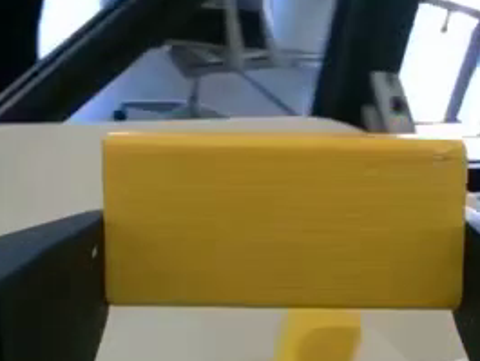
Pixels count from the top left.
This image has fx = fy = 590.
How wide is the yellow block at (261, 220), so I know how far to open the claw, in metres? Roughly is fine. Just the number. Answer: 0.03
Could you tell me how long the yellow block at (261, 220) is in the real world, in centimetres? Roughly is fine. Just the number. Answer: 6
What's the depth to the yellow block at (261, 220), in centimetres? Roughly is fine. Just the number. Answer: 9
